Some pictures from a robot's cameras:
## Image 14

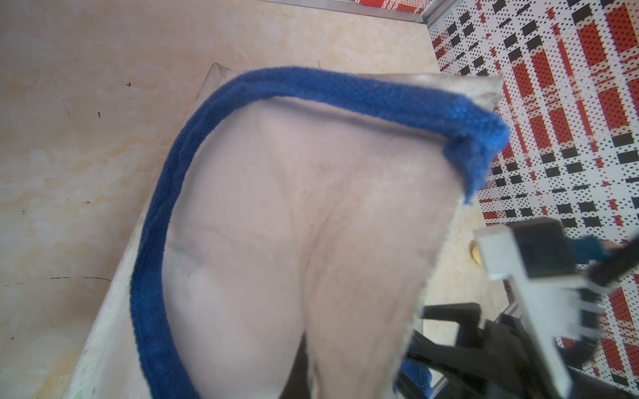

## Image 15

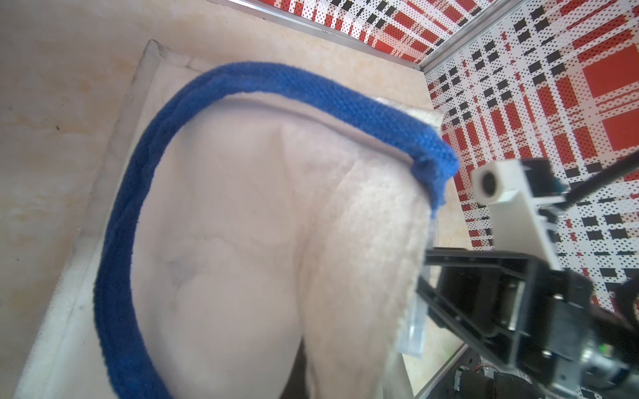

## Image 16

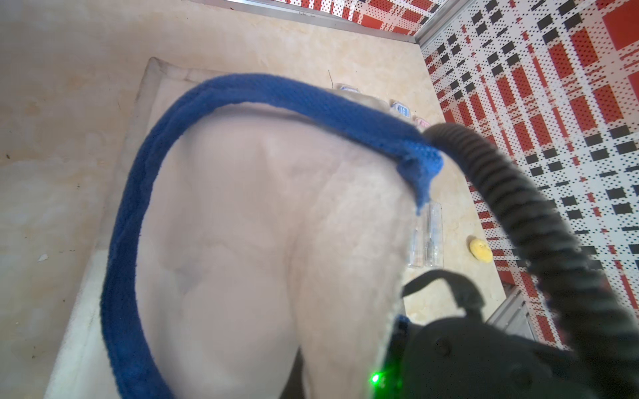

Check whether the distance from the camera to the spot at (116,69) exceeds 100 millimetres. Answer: Yes.
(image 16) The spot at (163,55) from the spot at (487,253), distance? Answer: 755 millimetres.
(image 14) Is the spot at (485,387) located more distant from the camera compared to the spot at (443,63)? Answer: No.
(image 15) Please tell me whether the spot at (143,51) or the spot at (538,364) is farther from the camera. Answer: The spot at (143,51).
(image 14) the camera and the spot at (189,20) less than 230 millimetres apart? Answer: No.
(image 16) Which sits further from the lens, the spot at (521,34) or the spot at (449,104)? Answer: The spot at (449,104).
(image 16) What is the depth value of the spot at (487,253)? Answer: 555 millimetres.
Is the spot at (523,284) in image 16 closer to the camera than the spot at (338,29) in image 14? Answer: No.
